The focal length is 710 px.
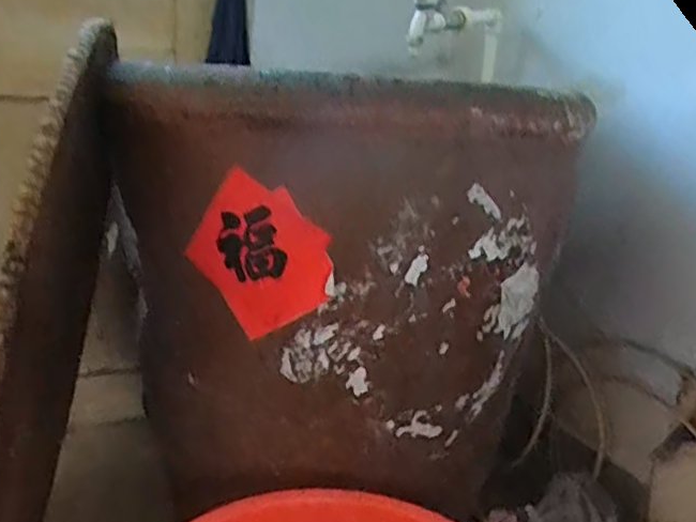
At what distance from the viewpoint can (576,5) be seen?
1.10 metres

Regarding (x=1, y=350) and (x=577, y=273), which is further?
(x=577, y=273)

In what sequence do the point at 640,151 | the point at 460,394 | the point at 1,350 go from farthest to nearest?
the point at 640,151 → the point at 460,394 → the point at 1,350

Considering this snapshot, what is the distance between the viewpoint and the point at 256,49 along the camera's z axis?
1.27 metres

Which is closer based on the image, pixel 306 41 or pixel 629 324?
pixel 629 324

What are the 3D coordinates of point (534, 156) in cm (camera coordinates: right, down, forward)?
(18.9, -10.6, 72.2)

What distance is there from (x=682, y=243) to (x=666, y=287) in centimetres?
6.3

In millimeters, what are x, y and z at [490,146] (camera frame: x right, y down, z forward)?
(137, -110, 680)

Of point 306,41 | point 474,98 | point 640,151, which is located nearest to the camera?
point 474,98

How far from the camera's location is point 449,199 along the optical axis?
68.8 centimetres

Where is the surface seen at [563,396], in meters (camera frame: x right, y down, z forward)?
(0.336, 0.211, 1.117)

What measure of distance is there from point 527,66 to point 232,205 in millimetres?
682

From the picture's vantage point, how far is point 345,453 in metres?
0.79

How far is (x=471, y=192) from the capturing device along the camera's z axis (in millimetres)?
694

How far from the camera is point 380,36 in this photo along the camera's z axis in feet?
4.83

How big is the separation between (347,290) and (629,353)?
1.804ft

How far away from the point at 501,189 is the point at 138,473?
75.9cm

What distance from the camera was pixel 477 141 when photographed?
0.67 m

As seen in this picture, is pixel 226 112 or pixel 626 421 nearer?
pixel 226 112

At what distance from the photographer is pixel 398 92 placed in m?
0.64

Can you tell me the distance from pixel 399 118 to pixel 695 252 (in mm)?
504

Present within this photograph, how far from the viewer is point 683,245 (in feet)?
3.11

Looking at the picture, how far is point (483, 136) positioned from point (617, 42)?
50.8 cm
